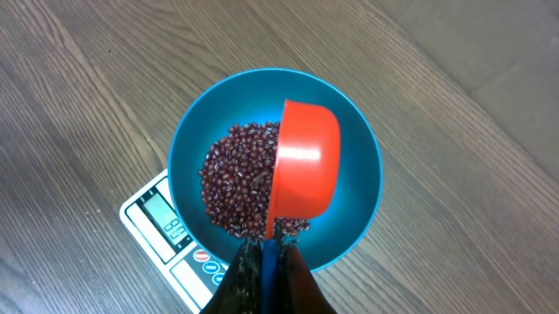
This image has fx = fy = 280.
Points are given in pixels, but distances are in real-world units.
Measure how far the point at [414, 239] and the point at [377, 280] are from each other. Around 0.065 m.
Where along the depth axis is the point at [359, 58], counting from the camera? Around 0.386 m.
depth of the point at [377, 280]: Around 0.302 m.
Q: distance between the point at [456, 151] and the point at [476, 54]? Around 0.126 m.
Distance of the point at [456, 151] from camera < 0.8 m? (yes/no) Yes.
